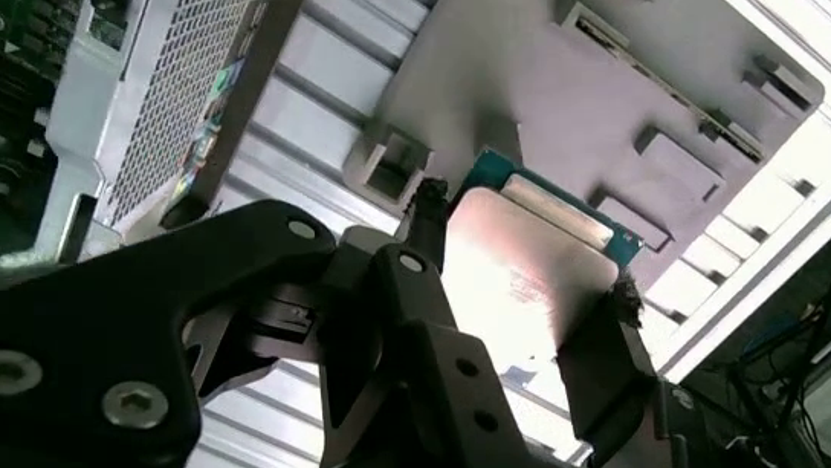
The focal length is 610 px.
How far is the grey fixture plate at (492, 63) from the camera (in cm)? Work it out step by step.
Physical size ~ 21.5 cm
Edge pixels: (438, 2), (747, 179)
Size in the image = sqrt((747 - 438)**2 + (179 - 2)**2) = 356 px
Depth = focal length * physical size / size in the image = 610 * 21.5 / 356 = 36.8 cm
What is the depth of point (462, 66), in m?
0.347
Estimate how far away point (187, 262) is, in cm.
8.6
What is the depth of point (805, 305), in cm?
140.4
